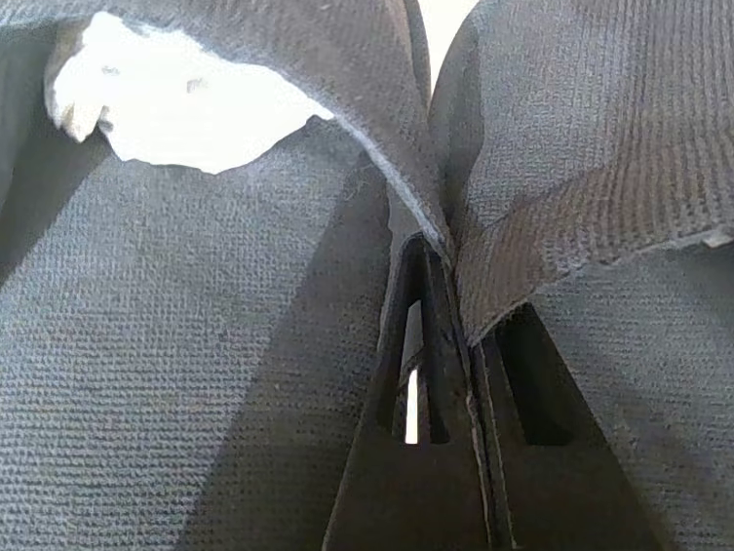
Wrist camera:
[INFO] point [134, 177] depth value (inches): 6.0
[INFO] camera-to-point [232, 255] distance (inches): 6.0
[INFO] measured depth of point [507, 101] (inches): 5.8
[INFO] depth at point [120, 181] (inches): 6.0
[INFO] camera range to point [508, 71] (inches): 5.9
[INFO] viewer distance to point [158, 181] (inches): 6.1
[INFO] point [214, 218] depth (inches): 6.1
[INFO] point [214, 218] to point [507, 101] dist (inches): 3.0
